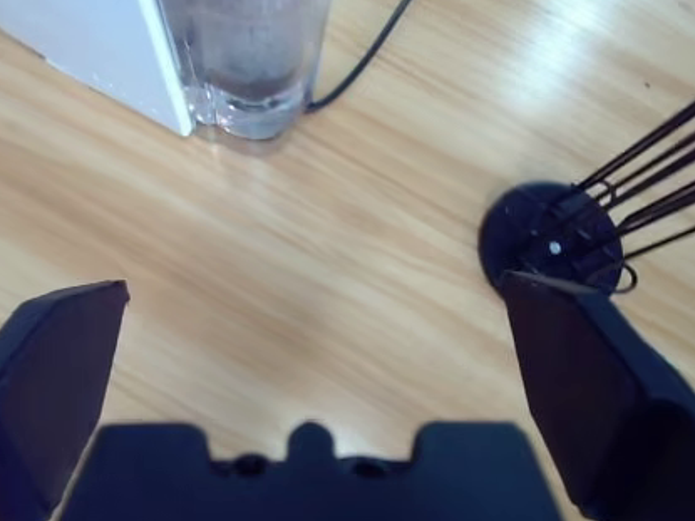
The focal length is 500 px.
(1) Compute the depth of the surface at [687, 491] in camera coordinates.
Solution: about 6.8 cm
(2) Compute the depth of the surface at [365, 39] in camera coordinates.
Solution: about 42.4 cm
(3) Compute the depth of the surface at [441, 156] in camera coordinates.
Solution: about 40.6 cm
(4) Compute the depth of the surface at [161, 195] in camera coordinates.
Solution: about 36.3 cm
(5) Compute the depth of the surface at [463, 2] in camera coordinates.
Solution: about 44.8 cm
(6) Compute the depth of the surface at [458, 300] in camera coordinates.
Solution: about 37.6 cm
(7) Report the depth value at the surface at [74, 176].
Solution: about 35.7 cm
